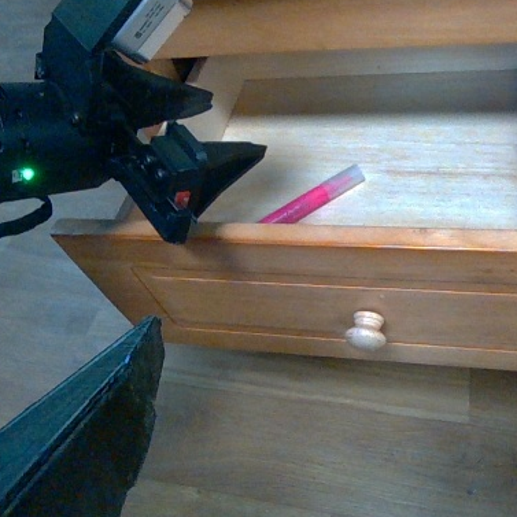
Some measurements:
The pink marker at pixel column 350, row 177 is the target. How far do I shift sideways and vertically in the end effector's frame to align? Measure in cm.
right by 0.7, then down by 13.3

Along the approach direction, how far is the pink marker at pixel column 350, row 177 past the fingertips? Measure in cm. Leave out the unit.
32.5

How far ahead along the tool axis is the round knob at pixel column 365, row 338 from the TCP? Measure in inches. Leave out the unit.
6.6

